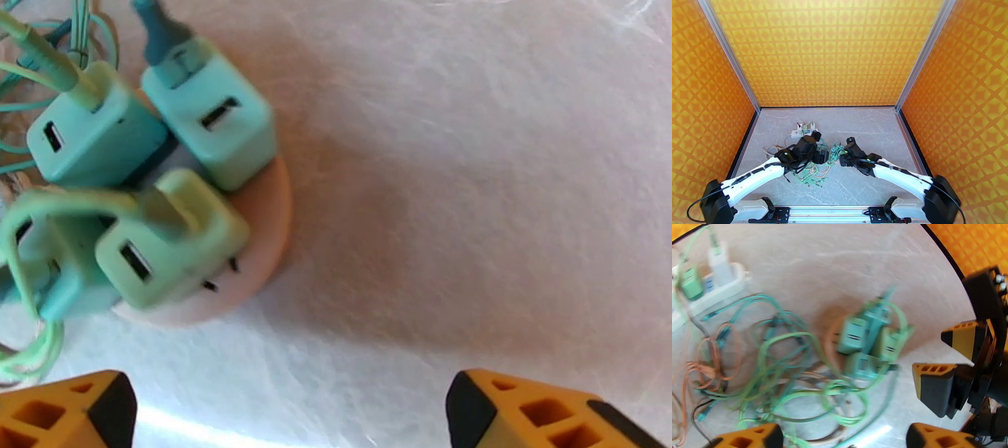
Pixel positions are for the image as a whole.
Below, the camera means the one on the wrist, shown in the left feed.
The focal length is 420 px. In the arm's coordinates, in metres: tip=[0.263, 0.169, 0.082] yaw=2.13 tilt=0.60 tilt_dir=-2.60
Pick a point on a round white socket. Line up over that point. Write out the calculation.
Round white socket: at (273, 229)
Where the gripper would land: (298, 316)
Error right in the picture ≈ -0.009 m
Error up in the picture ≈ 0.038 m
Picture right, in the arm's axes = (cos(yaw), sin(yaw)) = (cos(2.13), sin(2.13)) = (-0.531, 0.848)
Picture up, in the arm's axes = (-sin(yaw), cos(yaw)) = (-0.848, -0.531)
Move = error right · picture right + error up · picture up = -0.009 · (-0.531, 0.848) + 0.038 · (-0.848, -0.531) = (-0.027, -0.028) m
Goal = tip + move = (0.263, 0.169) + (-0.027, -0.028) = (0.236, 0.141) m
Distance to move = √((-0.027)² + (-0.028)²) = 0.039 m
Lined up before moving (within 0.02 m)? 0.039 ≥ 0.02, so no
